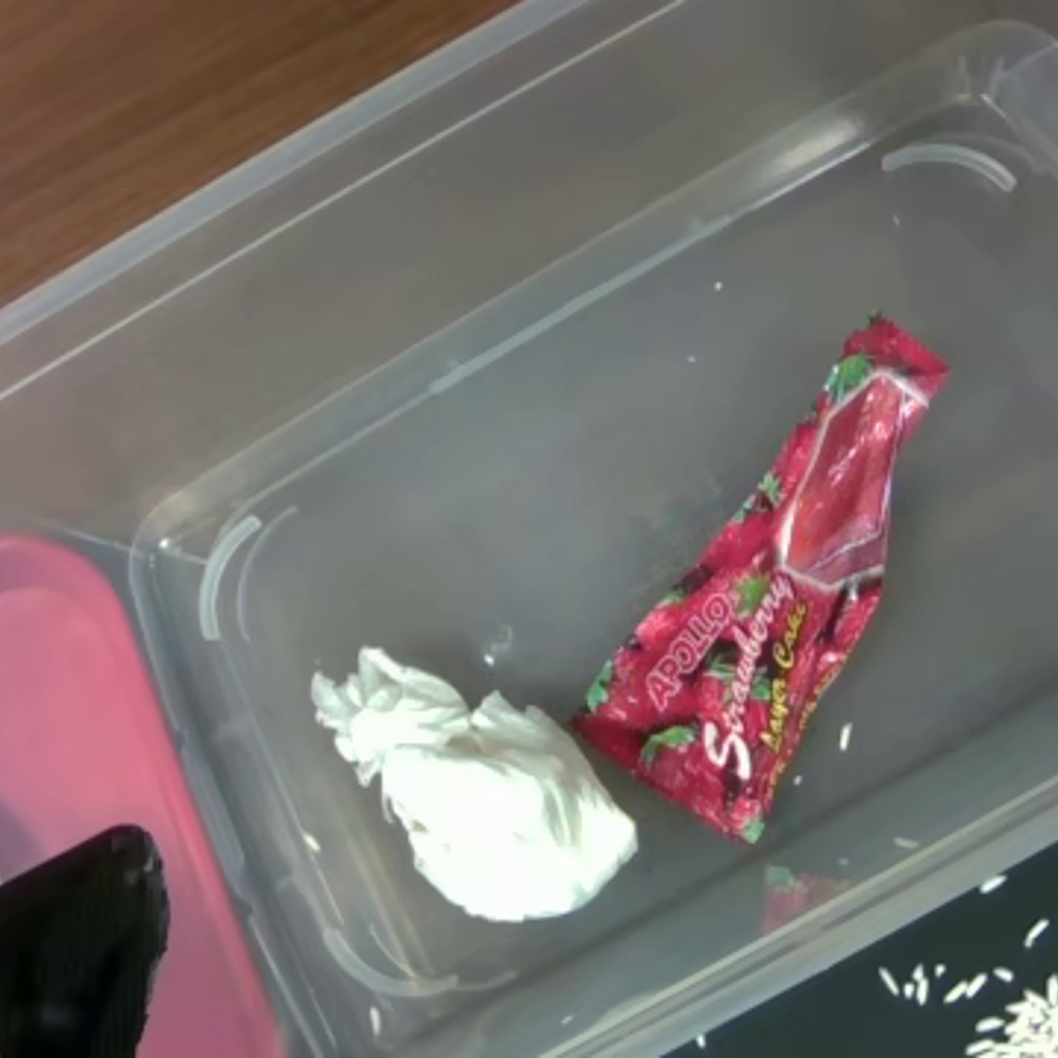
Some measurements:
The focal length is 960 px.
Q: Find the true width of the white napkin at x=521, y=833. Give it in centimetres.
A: I'd say 4.1 centimetres.
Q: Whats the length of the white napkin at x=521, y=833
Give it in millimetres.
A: It measures roughly 75 millimetres.
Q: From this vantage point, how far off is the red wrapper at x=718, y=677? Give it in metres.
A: Estimated at 0.242 metres.
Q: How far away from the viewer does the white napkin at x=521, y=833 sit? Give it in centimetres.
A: Roughly 21.3 centimetres.
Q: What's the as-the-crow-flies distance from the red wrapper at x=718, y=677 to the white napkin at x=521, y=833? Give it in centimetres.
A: Best guess: 6.3 centimetres.
